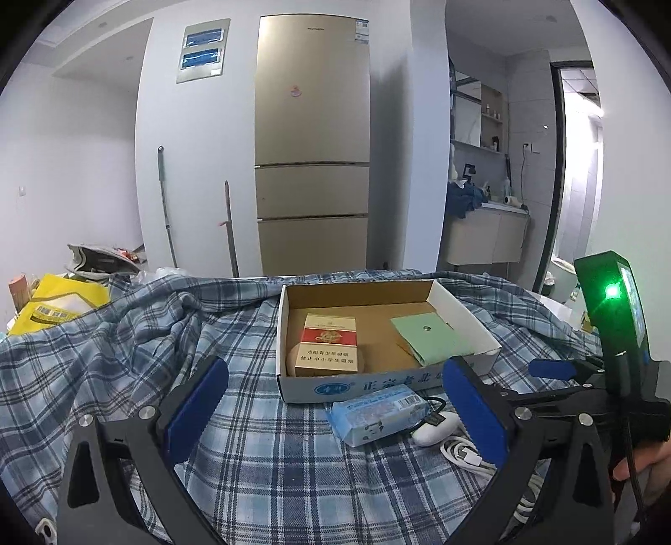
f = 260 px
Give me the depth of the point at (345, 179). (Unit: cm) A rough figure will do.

~112 cm

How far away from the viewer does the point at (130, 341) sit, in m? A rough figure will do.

~0.25 m

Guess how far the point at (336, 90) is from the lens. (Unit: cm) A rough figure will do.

~93 cm

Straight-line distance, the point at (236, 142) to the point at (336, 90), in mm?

~756 mm

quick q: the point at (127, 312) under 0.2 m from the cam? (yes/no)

no

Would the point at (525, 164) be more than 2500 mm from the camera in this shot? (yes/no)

no

